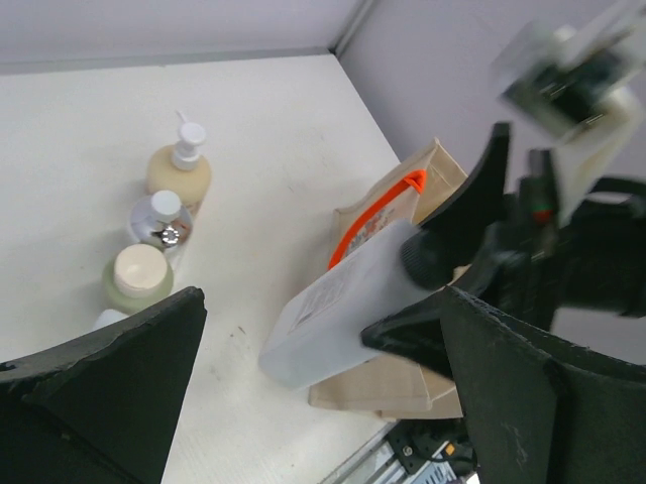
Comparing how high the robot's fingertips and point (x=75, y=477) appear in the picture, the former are higher.
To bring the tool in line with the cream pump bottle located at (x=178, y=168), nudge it left.
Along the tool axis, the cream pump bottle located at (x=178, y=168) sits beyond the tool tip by 11.2 in.
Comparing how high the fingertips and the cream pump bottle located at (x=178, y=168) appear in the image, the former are lower.
